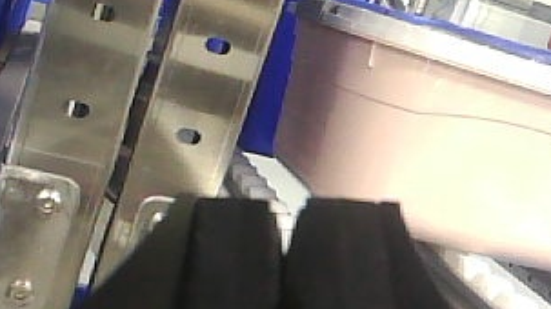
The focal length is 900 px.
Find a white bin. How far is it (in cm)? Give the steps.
Pixel: (488, 151)
Endpoints: (446, 246), (508, 54)
Size in pixels = sqrt((508 - 446)**2 + (246 - 54)**2) = 202 px
Physical size ~ 15.6 cm
Distance from the camera = focal length * physical size / size in pixels = 900 * 15.6 / 202 = 69.5 cm
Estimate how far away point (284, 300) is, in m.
0.095
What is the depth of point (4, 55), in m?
0.787
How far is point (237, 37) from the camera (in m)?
0.456
